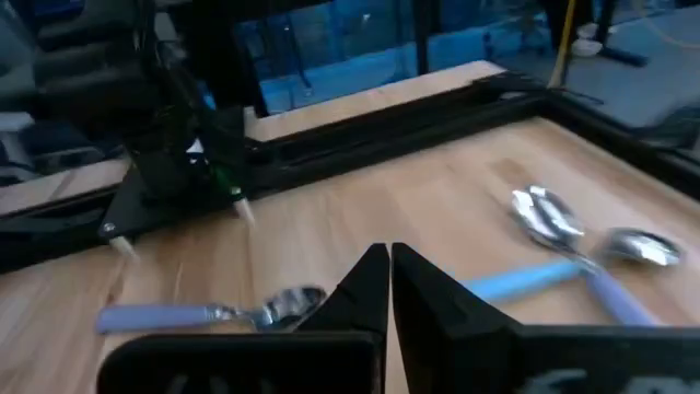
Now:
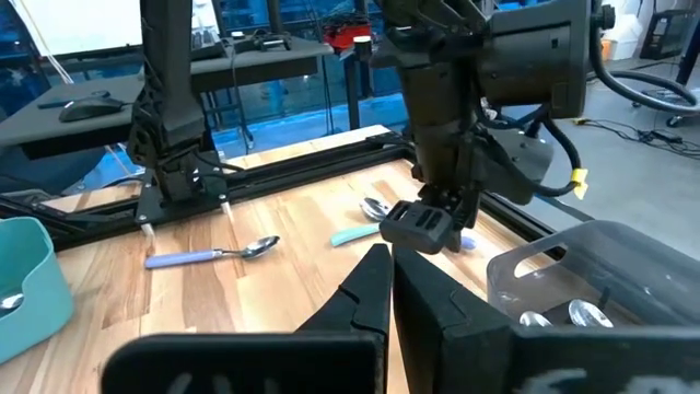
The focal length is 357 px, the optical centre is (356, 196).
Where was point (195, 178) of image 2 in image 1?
[192, 160]
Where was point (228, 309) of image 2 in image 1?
out of view
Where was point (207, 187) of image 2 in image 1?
[216, 172]
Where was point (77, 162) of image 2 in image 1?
hidden
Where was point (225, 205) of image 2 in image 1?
[242, 204]
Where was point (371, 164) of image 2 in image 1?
[482, 129]
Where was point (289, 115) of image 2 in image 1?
[349, 58]
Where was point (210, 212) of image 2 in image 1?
[220, 216]
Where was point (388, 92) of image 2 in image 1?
[463, 26]
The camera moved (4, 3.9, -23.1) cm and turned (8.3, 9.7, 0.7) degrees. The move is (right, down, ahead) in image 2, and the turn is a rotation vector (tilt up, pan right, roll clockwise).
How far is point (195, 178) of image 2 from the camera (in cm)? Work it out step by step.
In image 1: (192, 160)
Lens distortion: small
With the camera's turn undone = (192, 160) rotated by (-8.3, -9.7, -0.7) degrees = (112, 214)
Disparity in x = 112 - 195 = -83 px
Pixels from centre = 112 - 356 = -244 px
Depth = (focal length * move right - pixels from centre * move ahead) / disparity = (357 * 4 - (-244) * (-23.1)) / (-83) = (1428 - 5636.4) / (-83) = -4208.4 / (-83) = 50.7 cm
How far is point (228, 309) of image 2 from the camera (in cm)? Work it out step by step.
In image 1: out of view, so can't triangulate
Depth ~ 35.7 cm
